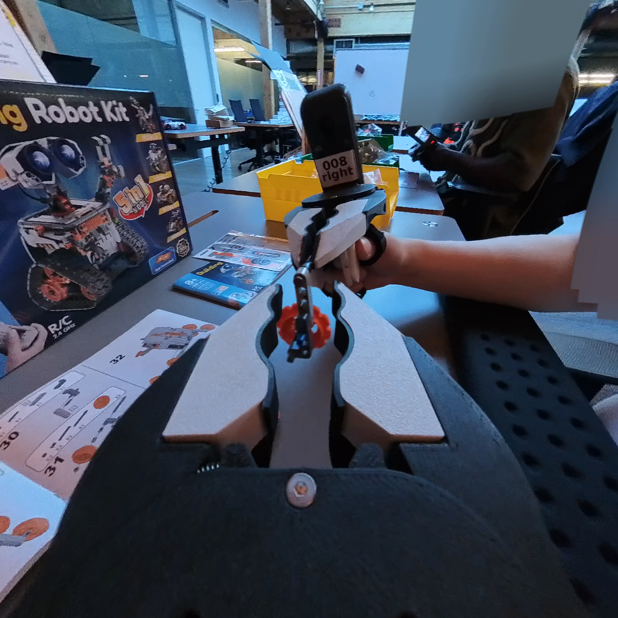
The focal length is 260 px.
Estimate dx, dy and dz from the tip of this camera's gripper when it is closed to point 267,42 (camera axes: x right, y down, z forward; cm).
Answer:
(-77.7, -502.9, 476.3)

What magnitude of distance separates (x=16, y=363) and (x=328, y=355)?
30.9 cm

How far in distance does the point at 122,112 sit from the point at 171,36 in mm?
6602

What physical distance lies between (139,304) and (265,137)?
4824mm

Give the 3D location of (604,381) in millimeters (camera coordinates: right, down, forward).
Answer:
(446, 110, 392)

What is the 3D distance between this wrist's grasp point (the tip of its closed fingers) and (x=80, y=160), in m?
0.300

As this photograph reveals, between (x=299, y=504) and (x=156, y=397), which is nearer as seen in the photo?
(x=299, y=504)

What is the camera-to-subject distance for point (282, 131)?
426.9cm

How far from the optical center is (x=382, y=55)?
2.932m

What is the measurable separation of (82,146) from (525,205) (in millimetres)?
1263

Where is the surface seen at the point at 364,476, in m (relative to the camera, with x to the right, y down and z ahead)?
(0.011, 0.034, 0.052)

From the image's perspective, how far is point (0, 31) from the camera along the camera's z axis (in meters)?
0.300

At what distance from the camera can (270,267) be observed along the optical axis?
427mm

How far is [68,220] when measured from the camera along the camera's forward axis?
10.63 inches

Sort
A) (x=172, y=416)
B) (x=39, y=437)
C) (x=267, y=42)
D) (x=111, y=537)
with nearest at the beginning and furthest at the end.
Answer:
(x=111, y=537), (x=172, y=416), (x=39, y=437), (x=267, y=42)

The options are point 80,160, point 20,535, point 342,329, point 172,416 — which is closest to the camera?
point 172,416

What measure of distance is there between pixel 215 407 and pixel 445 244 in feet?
1.064

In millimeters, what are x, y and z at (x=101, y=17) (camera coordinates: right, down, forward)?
(-2838, -3989, 3552)

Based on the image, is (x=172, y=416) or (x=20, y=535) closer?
(x=172, y=416)

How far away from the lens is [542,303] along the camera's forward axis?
1.004 ft

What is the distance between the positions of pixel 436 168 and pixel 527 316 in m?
0.843

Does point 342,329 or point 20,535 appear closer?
point 342,329

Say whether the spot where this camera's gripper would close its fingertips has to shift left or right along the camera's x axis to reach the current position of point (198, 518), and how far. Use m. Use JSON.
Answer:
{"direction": "left", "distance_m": 0.019}

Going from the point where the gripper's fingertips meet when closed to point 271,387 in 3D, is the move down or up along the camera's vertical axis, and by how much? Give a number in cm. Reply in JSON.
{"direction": "down", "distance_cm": 3.7}

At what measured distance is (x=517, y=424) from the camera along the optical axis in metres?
0.200

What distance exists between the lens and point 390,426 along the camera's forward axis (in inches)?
2.56

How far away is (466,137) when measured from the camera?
3.055 ft
